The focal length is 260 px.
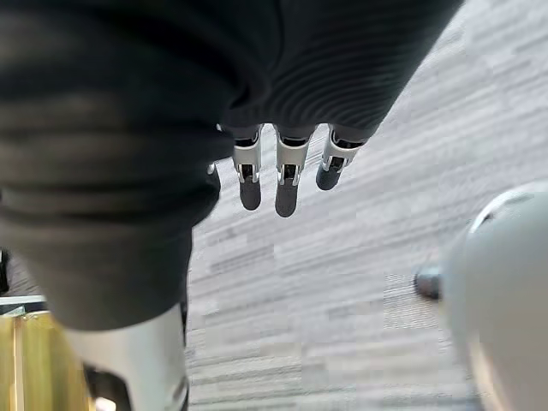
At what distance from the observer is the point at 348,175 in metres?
0.587

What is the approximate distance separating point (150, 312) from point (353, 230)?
0.552 metres

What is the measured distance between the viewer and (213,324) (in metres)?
0.722

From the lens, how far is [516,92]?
1.497 feet

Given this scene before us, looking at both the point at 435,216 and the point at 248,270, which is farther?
the point at 248,270

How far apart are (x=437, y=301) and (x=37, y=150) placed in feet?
1.926

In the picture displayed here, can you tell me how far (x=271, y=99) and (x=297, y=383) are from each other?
2.196 feet

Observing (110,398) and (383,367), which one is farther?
(383,367)

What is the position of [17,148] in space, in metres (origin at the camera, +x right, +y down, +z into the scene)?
(-0.036, -0.010, 0.037)

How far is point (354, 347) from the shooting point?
537 mm

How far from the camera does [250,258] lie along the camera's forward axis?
2.262 ft

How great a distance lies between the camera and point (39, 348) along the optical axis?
64.0 centimetres

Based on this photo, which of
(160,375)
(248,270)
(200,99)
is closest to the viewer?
(200,99)

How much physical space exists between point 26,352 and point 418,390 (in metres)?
0.893

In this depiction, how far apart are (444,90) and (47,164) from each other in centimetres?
66.0

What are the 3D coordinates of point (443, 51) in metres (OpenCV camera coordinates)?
(0.360, -0.333, 0.525)

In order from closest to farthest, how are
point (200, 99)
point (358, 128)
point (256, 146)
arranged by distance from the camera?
1. point (200, 99)
2. point (358, 128)
3. point (256, 146)

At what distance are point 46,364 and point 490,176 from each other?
1074mm

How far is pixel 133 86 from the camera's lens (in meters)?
0.036

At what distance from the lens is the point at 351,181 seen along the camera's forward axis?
1.913 ft

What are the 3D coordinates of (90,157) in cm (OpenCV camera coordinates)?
(-2.7, -0.9, 4.0)

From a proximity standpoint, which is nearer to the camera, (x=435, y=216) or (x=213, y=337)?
(x=435, y=216)

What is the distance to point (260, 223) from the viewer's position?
0.687m
